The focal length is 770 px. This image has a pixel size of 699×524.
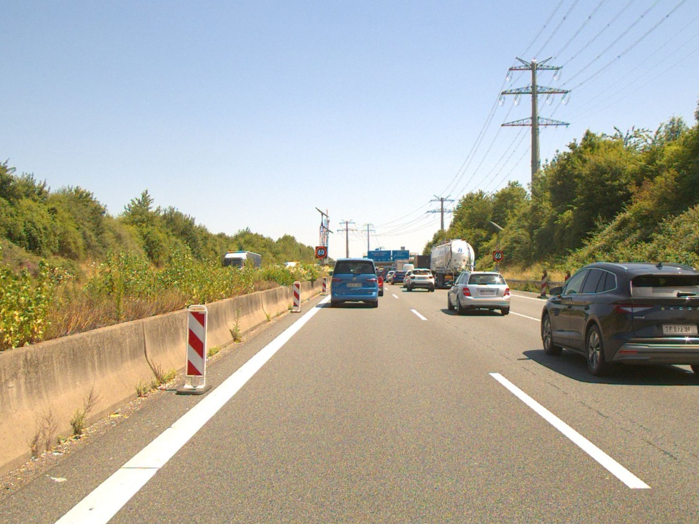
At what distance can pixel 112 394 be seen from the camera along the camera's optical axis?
26.8 feet

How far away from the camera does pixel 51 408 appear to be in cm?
676

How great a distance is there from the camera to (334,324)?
67.4 feet

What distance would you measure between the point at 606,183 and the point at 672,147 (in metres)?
5.86

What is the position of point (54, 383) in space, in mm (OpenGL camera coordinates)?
(-2641, -1038, -6958)

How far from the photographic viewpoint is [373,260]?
3003 centimetres

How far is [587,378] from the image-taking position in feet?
34.9

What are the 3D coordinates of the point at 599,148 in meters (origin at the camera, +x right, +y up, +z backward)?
(24.53, 10.62, -74.61)

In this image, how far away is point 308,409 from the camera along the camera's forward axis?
8317mm

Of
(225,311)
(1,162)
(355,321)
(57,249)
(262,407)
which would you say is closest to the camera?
(262,407)

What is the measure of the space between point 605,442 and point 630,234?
156ft

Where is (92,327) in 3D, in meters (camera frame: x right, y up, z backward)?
(-2.87, -0.70, -8.69)

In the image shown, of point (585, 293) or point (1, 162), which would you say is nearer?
point (585, 293)

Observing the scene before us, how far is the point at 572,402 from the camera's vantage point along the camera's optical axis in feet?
28.6

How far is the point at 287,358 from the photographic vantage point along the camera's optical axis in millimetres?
13063

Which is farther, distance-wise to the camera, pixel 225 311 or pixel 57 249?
pixel 57 249

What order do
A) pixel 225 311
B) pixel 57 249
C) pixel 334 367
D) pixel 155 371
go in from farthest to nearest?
pixel 57 249 > pixel 225 311 > pixel 334 367 > pixel 155 371

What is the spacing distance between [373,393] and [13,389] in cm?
445

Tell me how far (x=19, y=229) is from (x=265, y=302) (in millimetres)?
46604

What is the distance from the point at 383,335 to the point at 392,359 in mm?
4579

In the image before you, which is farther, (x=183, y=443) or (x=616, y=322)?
(x=616, y=322)

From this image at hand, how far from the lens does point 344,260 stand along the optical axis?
97.7 ft

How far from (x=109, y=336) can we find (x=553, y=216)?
72944 mm
